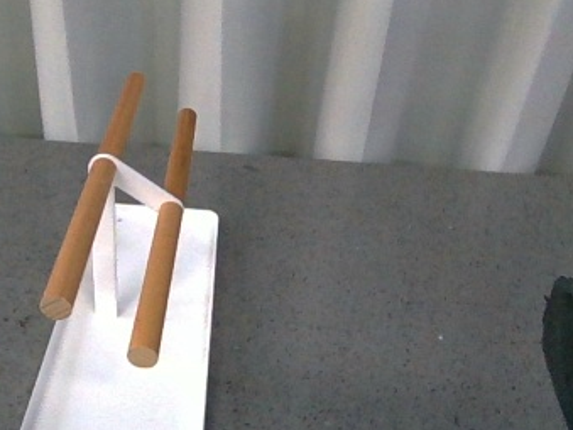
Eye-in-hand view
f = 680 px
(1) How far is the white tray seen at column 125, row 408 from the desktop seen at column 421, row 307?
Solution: about 0.237 m
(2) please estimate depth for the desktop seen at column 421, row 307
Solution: about 0.534 m
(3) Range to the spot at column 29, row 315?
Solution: about 0.471 m
